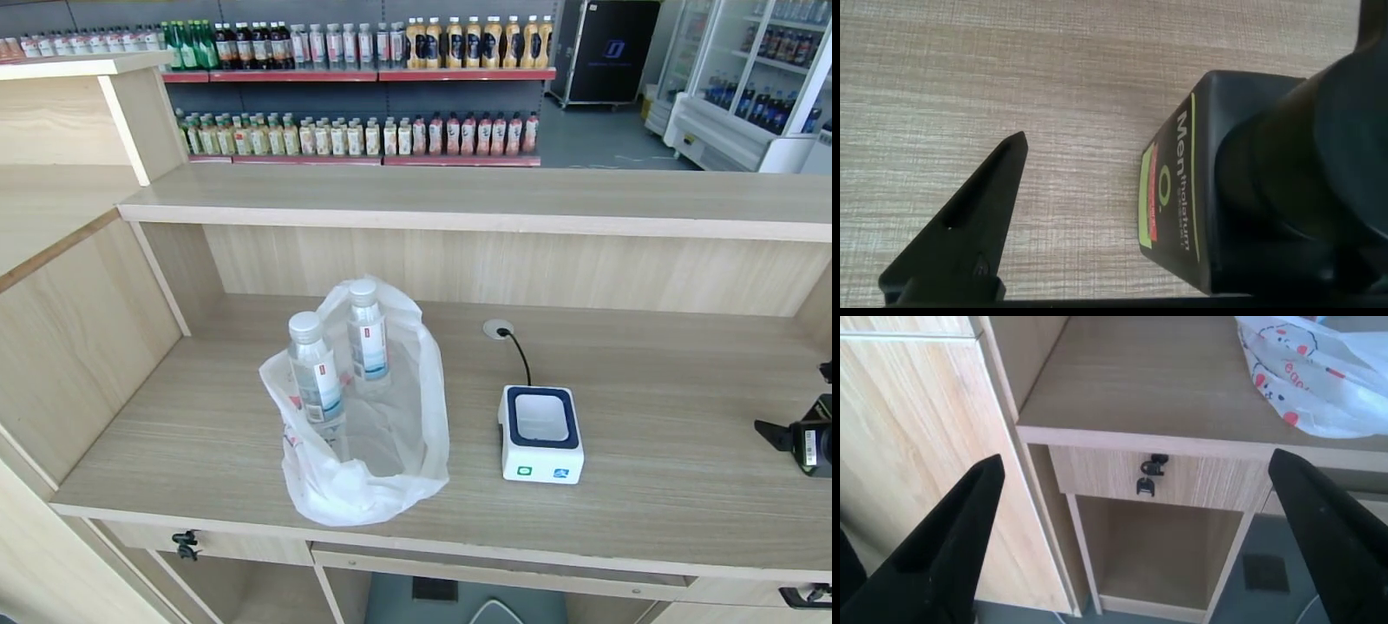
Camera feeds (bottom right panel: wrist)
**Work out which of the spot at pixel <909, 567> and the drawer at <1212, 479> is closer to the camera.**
the spot at pixel <909, 567>

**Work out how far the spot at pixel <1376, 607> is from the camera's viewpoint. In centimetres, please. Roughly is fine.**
8 centimetres

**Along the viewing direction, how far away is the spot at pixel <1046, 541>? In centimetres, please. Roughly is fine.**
62 centimetres

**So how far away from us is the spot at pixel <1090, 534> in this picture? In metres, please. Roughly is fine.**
0.69 metres

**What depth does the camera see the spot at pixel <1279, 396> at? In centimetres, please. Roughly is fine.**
42 centimetres

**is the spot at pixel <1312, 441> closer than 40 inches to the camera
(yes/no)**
yes

